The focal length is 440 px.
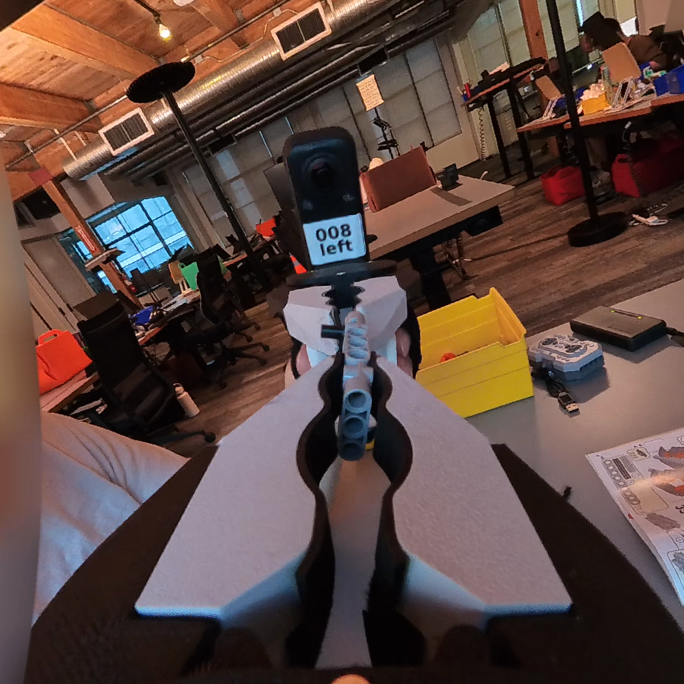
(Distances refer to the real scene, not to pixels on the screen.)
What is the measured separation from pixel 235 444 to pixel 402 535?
4.2 centimetres

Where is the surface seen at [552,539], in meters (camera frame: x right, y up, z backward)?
(0.035, -0.033, -0.069)

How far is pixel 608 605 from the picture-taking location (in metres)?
0.058

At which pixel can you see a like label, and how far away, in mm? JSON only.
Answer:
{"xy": [337, 240], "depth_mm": 313}

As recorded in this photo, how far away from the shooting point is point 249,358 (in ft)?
13.714

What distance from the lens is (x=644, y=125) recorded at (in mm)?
2772

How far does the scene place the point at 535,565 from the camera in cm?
6.5

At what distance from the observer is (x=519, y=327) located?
572 mm

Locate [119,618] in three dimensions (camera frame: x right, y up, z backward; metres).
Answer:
(-0.032, -0.040, -0.060)

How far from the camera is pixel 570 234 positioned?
10.430 feet

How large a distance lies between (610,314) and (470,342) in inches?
8.46

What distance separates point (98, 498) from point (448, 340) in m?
0.582

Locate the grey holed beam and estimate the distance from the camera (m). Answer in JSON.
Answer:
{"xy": [354, 385], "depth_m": 0.119}

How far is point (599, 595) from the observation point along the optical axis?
6.0cm

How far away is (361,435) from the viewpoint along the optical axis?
0.379ft

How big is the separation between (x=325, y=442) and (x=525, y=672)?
0.212ft
